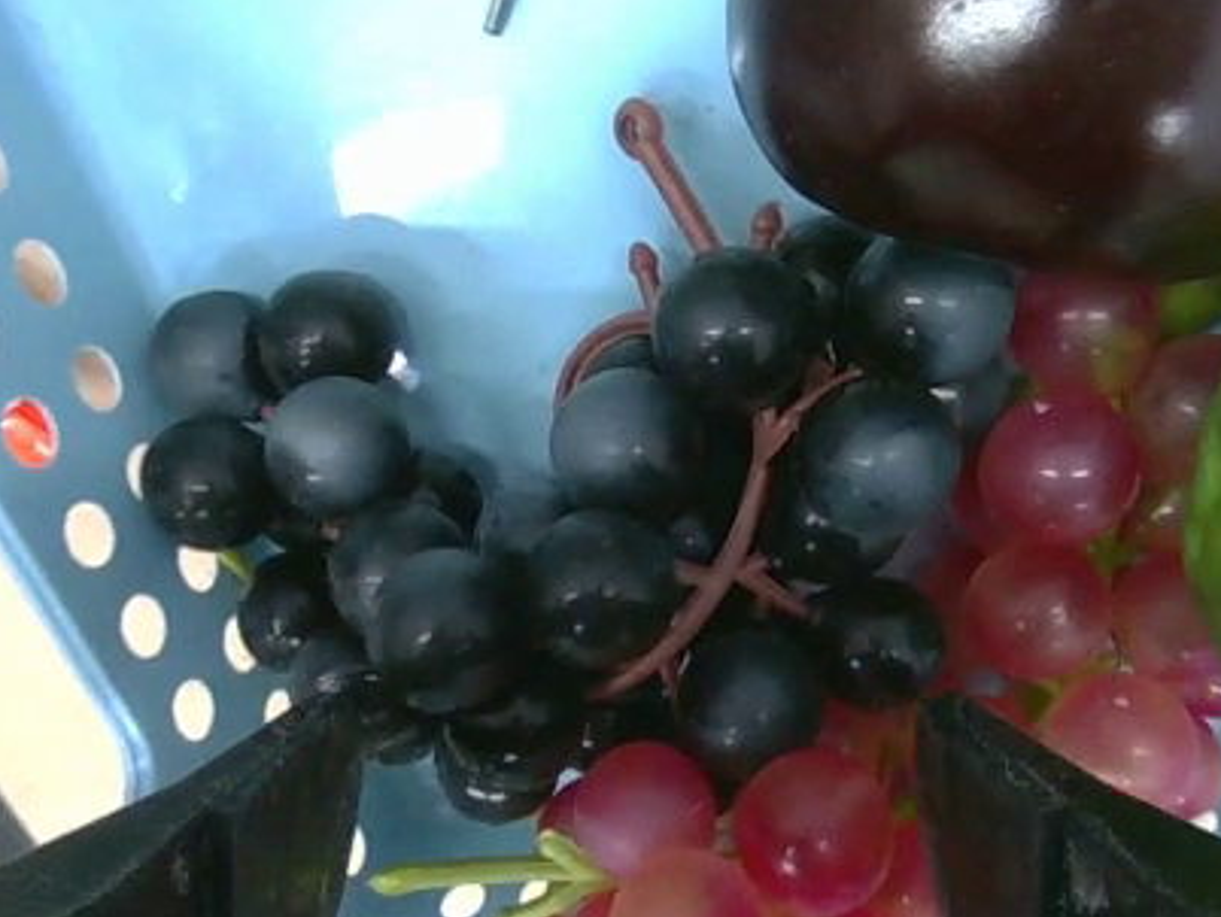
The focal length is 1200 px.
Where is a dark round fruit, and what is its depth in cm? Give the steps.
Pixel: (205, 478)
Edge pixels: (208, 417), (208, 548)
Size in pixels = 548 − 417 = 131 px
Actual size ≈ 1.7 cm
Depth = focal length × actual size / size in pixels = 1200 × 1.7 / 131 = 15.6 cm
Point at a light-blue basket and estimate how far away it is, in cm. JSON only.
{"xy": [232, 74], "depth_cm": 15.1}
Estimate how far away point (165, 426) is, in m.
0.165
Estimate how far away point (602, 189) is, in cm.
15.4
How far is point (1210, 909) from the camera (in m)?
0.081
